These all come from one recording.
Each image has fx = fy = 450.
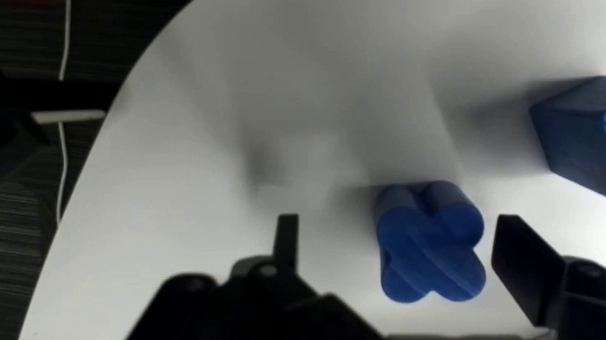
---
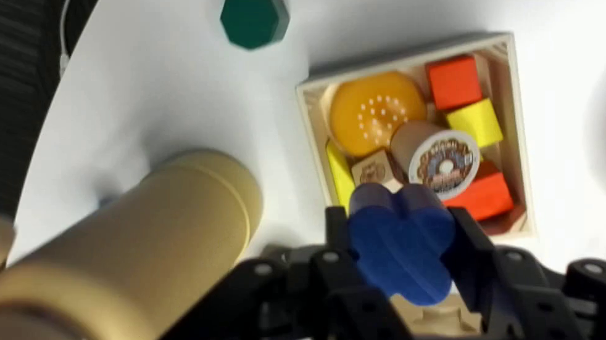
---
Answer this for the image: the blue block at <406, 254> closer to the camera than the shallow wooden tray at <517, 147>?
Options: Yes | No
Yes
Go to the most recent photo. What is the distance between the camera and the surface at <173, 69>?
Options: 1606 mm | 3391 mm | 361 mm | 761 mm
361 mm
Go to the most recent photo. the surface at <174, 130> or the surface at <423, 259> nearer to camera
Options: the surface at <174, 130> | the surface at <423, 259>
the surface at <423, 259>
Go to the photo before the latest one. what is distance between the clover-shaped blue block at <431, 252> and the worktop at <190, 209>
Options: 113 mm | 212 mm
113 mm
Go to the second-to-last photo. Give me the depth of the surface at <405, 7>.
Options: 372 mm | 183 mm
183 mm
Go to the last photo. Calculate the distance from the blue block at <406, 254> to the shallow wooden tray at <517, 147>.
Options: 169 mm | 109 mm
169 mm
